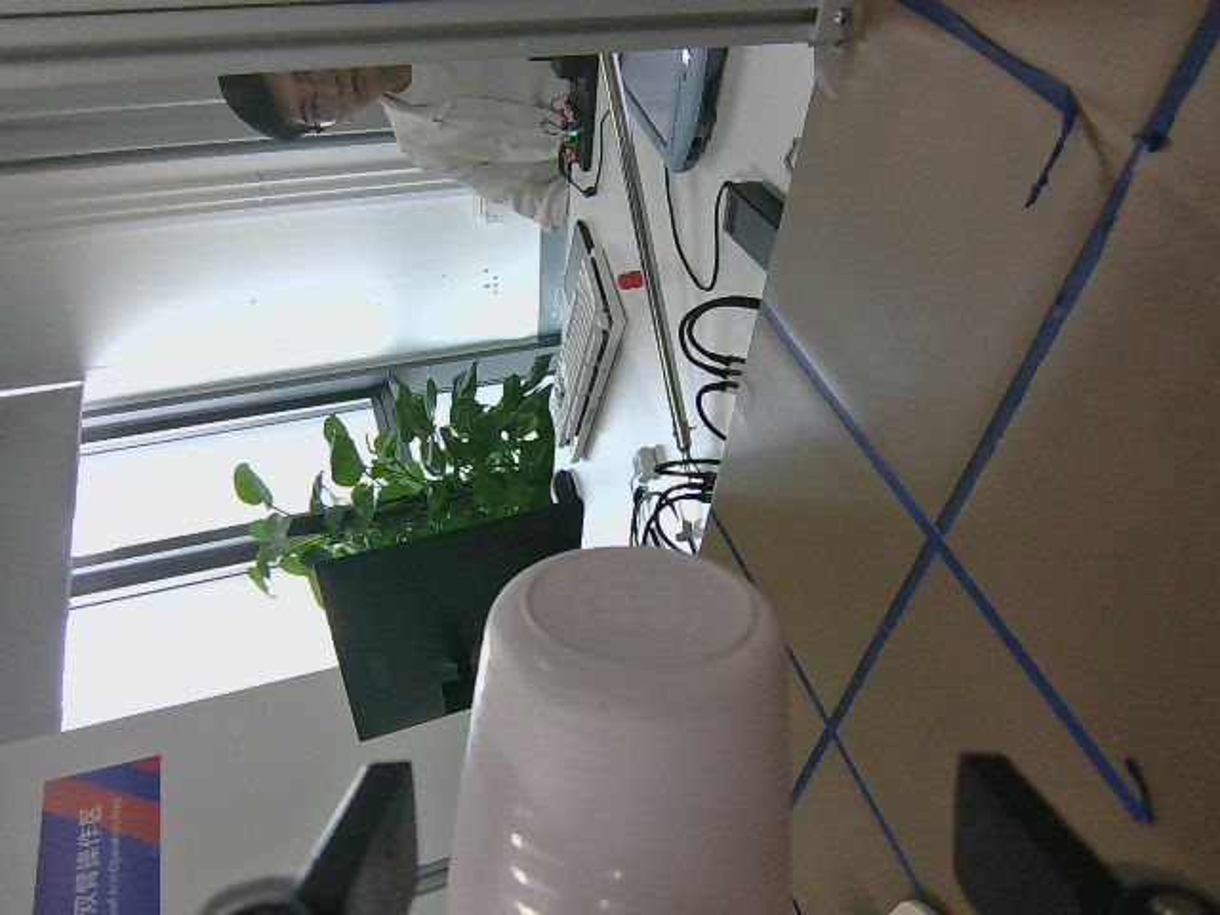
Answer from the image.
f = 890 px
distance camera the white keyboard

50.1 in

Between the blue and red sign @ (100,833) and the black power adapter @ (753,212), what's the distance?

97.8 in

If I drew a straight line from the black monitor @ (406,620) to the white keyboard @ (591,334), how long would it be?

18.6 in

